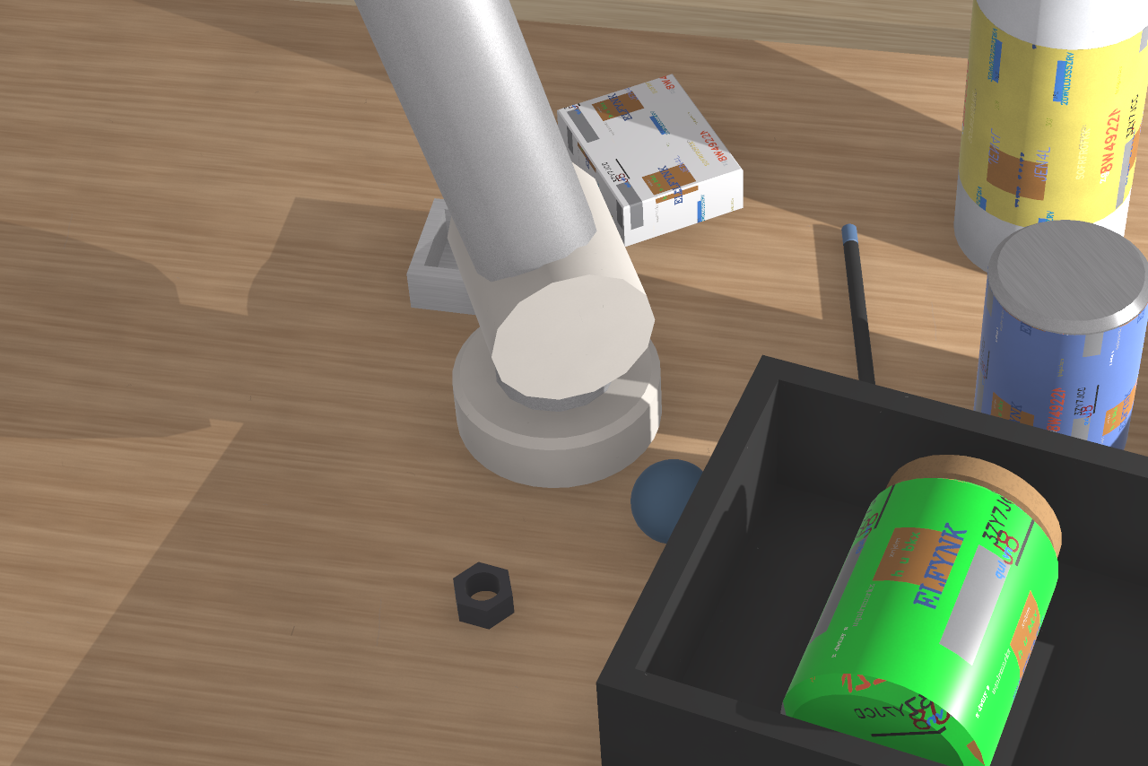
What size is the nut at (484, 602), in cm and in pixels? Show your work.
Real size ~ 3.2 cm
Opposite edges: (478, 561), (489, 629)
Size in the image = sqrt((489 - 478)**2 + (629 - 561)**2) = 69 px
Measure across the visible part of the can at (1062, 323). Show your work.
Real size ~ 9.7 cm
Opposite edges: (1044, 429), (1080, 221)
Size in the image = sqrt((1080 - 1044)**2 + (429 - 221)**2) = 211 px
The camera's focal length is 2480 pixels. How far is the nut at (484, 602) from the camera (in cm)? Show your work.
Distance = focal length * real size / size in the image = 2480 * 3.2 / 69 = 115.0 cm
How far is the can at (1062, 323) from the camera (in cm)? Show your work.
Distance = focal length * real size / size in the image = 2480 * 9.7 / 211 = 114.0 cm
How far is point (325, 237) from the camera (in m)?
1.322
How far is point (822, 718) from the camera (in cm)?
101.8
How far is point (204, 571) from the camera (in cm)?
116.7
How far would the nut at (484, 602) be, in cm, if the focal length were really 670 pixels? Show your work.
Distance = focal length * real size / size in the image = 670 * 3.2 / 69 = 31.1 cm
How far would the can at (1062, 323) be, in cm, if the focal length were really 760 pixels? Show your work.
Distance = focal length * real size / size in the image = 760 * 9.7 / 211 = 34.9 cm
